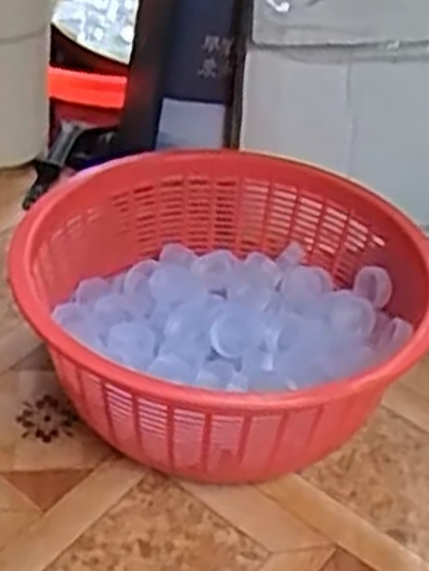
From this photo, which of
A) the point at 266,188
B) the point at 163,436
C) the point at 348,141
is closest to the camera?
the point at 163,436

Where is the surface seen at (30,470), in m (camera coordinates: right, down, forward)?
(-0.080, 0.080, 0.432)

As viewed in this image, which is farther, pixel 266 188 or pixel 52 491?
pixel 266 188

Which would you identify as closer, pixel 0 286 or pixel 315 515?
pixel 315 515

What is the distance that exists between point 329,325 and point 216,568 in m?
0.121

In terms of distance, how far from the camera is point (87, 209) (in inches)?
18.87

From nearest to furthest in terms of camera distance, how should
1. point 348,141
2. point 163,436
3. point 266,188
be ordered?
point 163,436 < point 266,188 < point 348,141

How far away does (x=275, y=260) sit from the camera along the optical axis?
509 mm

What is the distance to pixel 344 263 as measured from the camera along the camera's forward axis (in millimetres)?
500

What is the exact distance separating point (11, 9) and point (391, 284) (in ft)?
0.863

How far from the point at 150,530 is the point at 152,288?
0.378ft

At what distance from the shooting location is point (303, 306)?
1.529ft

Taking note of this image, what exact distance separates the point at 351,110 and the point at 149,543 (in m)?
0.266

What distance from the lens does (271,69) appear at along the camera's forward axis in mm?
536

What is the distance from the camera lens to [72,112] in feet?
2.290

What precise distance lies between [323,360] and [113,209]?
13.6cm

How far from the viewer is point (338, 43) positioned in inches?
20.69

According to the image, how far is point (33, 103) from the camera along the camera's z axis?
0.615m

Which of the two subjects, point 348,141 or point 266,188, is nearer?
point 266,188

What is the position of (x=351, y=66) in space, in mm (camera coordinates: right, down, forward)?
(73, -116, 533)

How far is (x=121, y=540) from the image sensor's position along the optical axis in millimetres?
406

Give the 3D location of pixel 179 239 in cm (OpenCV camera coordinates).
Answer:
(-1.8, -2.3, 51.1)

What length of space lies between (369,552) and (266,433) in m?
0.070
